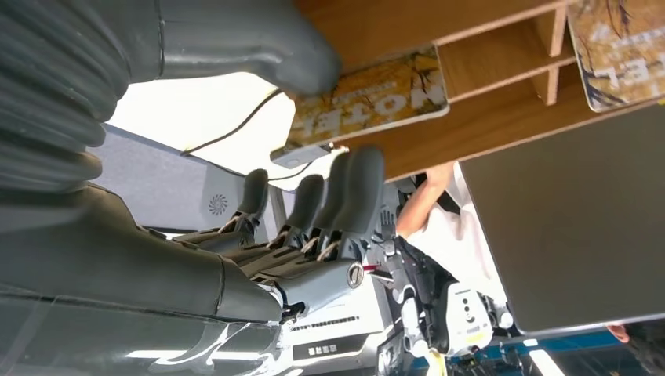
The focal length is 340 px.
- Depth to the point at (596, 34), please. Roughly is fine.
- ~12 cm
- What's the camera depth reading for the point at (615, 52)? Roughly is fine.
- ~12 cm
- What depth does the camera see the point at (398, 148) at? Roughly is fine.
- ~17 cm
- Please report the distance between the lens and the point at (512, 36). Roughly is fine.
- ~14 cm
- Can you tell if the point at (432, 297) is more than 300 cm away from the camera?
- No
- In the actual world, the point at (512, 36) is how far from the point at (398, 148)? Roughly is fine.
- ~7 cm
